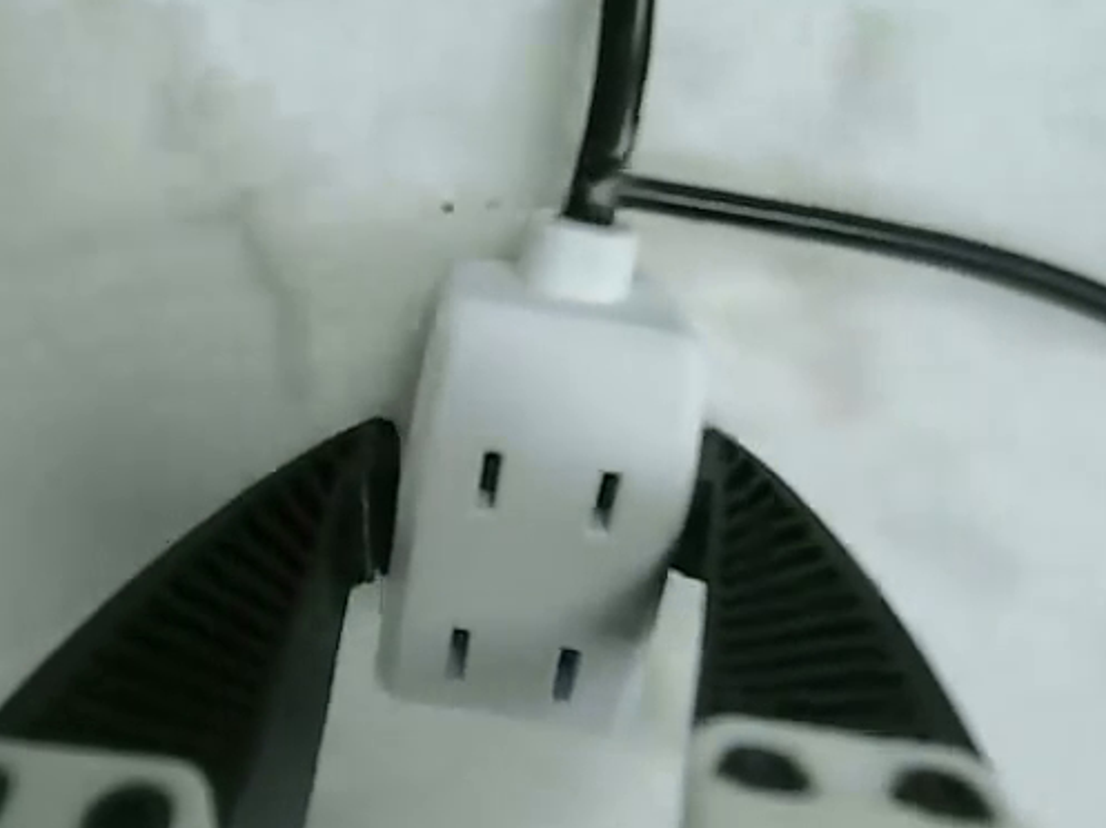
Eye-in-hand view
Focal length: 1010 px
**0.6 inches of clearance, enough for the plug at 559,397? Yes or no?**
no

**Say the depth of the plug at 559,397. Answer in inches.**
4.6 inches

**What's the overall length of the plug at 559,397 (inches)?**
2.5 inches

